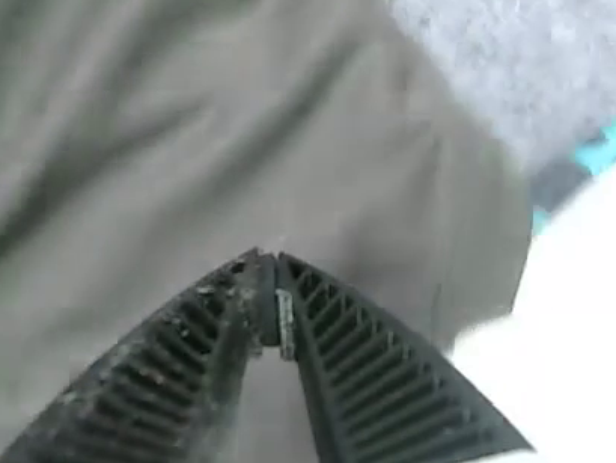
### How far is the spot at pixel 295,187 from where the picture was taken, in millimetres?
about 168 mm

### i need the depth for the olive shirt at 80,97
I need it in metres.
about 0.153 m

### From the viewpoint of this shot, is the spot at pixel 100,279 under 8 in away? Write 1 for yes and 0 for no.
1

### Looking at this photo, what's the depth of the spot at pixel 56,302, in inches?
about 6.2 in

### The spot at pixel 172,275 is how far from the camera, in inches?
about 6.4 in

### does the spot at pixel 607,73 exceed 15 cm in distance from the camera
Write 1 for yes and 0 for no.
1

